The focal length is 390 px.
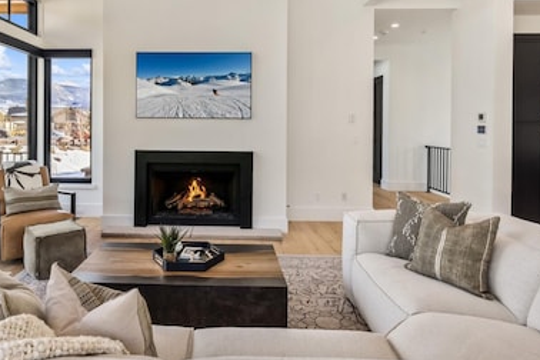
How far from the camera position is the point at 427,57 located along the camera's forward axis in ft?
24.9

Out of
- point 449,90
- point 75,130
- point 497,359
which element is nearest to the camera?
point 497,359

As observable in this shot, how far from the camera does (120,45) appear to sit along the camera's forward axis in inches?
170

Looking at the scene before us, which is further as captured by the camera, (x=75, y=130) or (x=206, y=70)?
(x=75, y=130)

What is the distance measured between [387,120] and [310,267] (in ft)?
15.8

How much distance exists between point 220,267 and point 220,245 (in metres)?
0.45

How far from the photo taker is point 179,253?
103 inches

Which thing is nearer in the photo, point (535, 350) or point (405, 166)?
point (535, 350)

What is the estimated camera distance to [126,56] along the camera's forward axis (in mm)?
4355

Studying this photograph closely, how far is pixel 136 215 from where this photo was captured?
15.0 ft

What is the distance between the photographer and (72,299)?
118 centimetres

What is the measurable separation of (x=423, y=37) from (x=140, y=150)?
17.6ft

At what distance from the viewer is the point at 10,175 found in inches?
148

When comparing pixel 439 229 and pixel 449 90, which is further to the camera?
pixel 449 90

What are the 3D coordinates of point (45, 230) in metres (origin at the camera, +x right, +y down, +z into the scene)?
(-1.94, 0.43, 3.16)

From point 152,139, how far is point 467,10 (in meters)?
4.22

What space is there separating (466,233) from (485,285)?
268mm

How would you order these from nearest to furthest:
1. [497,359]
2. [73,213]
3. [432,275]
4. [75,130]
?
[497,359]
[432,275]
[73,213]
[75,130]

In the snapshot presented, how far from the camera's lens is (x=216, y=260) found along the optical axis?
2608 mm

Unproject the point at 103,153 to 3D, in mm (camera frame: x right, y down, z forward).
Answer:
(-2062, -328, 4528)

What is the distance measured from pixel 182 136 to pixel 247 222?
130 cm

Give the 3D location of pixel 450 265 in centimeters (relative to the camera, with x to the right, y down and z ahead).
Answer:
(97, 44, 237)

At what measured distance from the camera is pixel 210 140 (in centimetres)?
464
